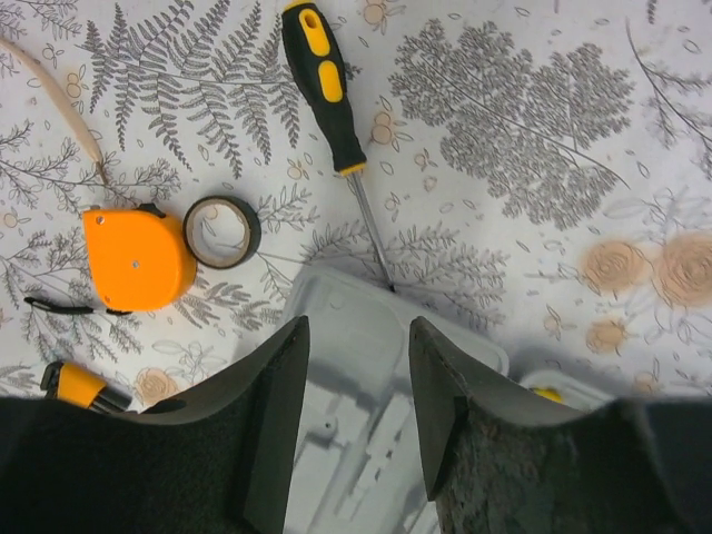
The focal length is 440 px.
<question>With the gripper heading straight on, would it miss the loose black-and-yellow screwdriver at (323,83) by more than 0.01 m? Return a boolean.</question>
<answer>true</answer>
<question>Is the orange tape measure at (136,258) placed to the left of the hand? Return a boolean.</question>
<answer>true</answer>
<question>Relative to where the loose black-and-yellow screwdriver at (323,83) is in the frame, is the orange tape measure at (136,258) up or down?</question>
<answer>down</answer>
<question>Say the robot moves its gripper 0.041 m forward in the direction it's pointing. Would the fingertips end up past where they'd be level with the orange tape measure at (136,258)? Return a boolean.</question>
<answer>false</answer>
